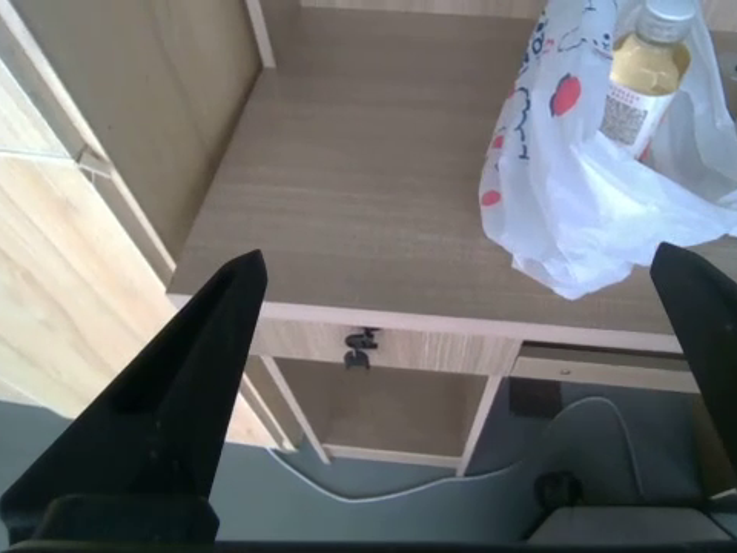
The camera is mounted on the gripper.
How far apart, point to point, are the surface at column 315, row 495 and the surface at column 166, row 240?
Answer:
68.5 cm.
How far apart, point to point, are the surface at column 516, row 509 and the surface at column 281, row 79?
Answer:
83.6 cm.
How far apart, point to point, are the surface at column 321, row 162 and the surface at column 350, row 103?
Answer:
9.5 cm.
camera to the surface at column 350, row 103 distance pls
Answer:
55.7 cm.
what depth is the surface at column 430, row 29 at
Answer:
63.7 cm.
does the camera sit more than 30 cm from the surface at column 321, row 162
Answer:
Yep.
